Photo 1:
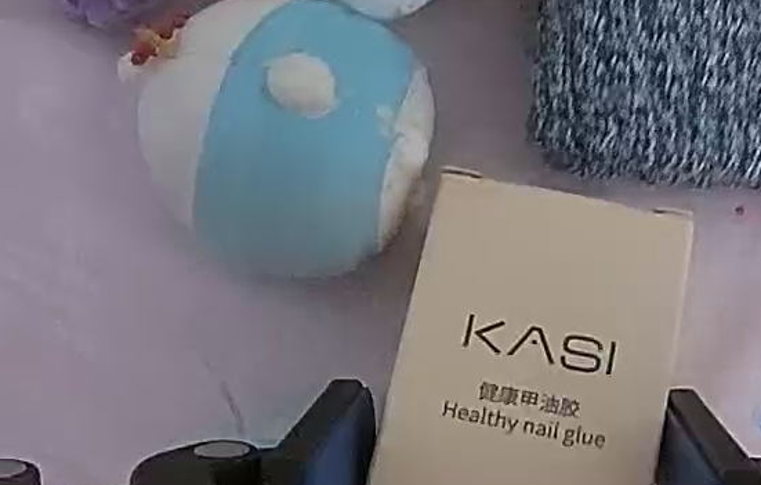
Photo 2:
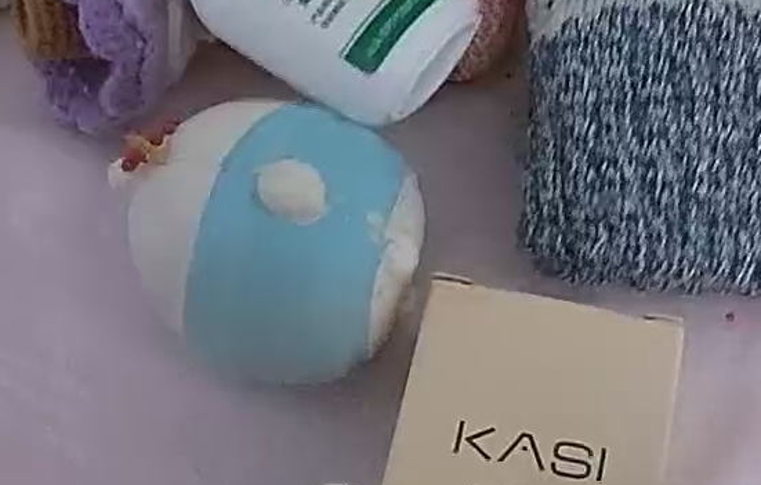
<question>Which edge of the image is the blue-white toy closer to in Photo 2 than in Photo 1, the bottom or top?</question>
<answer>bottom</answer>
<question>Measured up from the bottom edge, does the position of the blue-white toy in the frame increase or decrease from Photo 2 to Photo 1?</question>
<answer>increase</answer>
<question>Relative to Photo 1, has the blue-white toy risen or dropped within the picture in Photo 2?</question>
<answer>dropped</answer>
